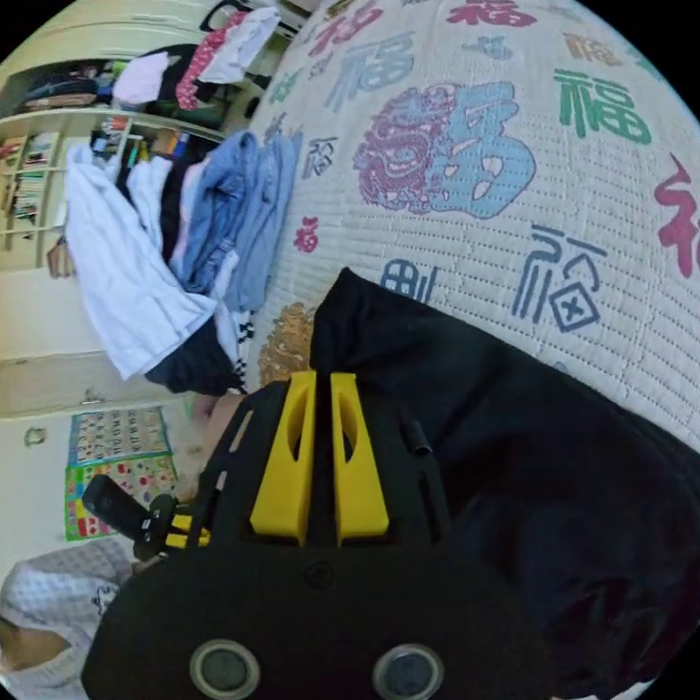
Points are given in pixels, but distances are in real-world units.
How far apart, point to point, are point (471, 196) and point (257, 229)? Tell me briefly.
Estimated: 309 mm.
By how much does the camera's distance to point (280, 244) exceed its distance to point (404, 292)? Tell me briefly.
Point (280, 244) is 143 mm farther back.
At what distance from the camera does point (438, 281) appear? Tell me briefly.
216 mm from the camera.
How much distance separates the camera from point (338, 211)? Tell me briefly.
Point (338, 211) sits about 292 mm away.
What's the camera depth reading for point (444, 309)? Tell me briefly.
Close to 214 mm.
